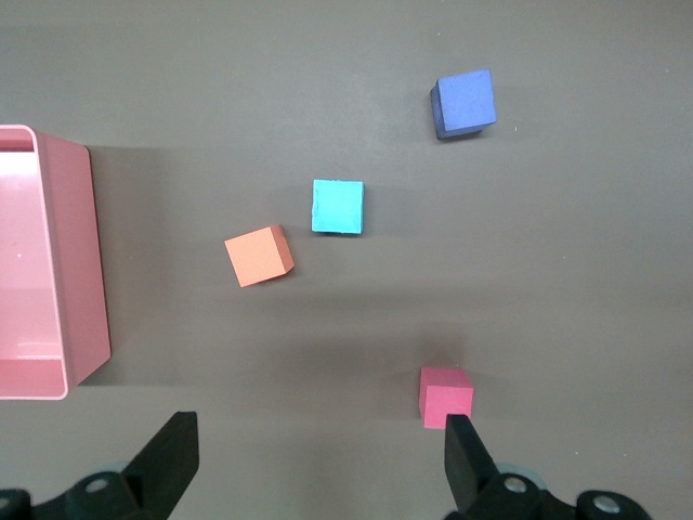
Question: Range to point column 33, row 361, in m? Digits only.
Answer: 0.596

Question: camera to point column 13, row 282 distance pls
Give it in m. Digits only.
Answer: 0.586

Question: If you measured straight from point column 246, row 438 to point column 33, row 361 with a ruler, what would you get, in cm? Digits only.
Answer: 32.4

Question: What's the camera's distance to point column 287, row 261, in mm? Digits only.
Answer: 534

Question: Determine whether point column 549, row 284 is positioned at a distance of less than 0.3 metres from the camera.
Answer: No

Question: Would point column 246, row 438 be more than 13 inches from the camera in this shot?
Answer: Yes

